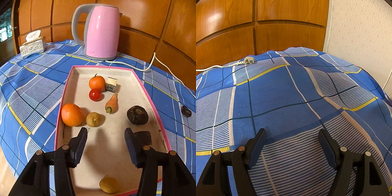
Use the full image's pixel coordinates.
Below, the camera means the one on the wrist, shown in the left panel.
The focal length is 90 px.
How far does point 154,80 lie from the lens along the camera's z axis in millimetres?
309

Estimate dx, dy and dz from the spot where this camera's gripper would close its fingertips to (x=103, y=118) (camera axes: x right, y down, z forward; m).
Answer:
(-0.001, -0.005, 0.050)

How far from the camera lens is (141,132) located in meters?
0.127

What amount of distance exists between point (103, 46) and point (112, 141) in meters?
0.316

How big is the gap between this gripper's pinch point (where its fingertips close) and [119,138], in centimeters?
4.6

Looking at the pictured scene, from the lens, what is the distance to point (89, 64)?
0.327 meters

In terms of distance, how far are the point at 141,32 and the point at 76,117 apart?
1.615 feet

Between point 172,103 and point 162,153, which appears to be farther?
point 172,103

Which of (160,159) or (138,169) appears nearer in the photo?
(160,159)

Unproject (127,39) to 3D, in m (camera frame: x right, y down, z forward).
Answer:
(0.149, -0.316, 0.409)

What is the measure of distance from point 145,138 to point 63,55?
447 mm

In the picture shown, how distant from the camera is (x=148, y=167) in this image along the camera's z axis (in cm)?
4.4

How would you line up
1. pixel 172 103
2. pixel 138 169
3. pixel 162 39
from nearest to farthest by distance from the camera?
1. pixel 138 169
2. pixel 172 103
3. pixel 162 39

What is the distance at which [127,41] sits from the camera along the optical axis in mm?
414

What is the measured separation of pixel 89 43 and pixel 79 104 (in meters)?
0.252

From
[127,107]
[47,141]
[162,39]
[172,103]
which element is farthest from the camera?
[162,39]

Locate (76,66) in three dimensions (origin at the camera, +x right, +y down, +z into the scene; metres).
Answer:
(-0.063, -0.092, 0.257)

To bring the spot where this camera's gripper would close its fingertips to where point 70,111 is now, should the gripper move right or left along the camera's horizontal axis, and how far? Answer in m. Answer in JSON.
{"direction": "left", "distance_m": 0.053}

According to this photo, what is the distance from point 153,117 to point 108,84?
0.125m

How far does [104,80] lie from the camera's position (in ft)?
0.694

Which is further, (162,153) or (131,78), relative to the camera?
(131,78)

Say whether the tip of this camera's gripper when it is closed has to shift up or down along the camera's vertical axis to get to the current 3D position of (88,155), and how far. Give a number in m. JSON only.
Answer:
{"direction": "down", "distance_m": 0.047}

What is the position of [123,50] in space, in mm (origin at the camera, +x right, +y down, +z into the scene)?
(136, -269, 458)

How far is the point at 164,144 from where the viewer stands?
122 millimetres

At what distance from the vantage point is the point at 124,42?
0.423 m

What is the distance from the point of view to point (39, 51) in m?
0.440
